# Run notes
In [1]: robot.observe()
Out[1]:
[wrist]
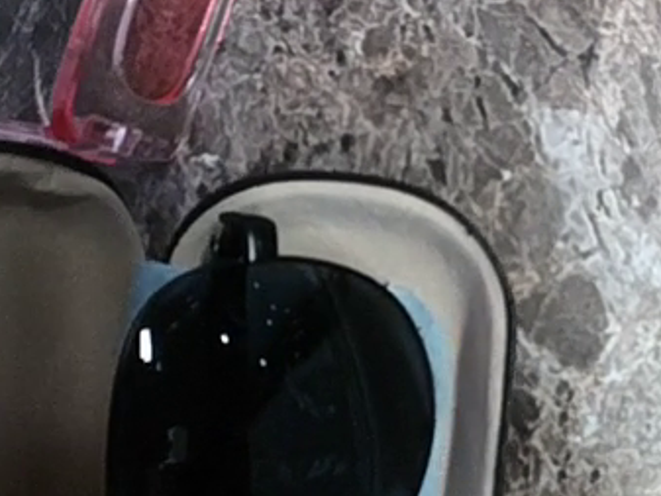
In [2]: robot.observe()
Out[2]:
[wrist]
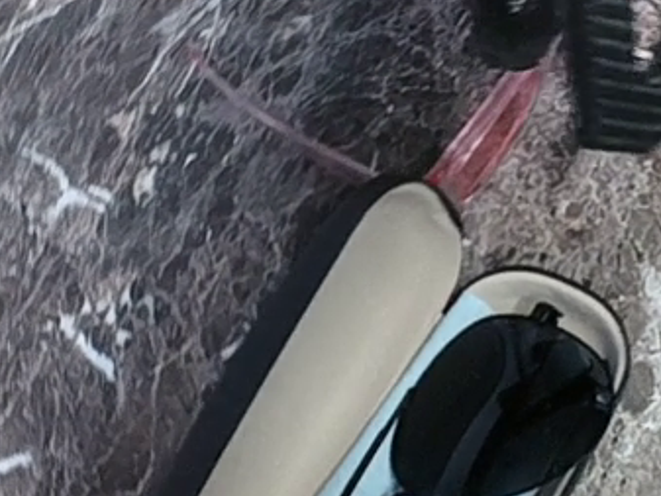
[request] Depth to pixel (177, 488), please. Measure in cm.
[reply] 15.4 centimeters
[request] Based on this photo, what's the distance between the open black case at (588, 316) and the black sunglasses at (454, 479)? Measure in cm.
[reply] 6.1 centimeters
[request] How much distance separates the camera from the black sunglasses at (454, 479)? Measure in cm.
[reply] 17.5 centimeters
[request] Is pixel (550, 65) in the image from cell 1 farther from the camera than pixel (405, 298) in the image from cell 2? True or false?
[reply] false
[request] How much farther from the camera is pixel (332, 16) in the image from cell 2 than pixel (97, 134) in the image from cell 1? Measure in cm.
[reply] 17.6 centimeters
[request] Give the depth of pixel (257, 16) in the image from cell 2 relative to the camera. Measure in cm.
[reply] 28.2 centimeters
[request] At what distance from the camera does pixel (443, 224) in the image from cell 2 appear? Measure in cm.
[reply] 18.8 centimeters
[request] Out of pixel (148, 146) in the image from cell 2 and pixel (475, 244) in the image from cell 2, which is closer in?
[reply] pixel (475, 244) in the image from cell 2
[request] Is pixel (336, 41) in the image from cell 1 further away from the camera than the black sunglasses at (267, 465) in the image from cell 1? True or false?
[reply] true
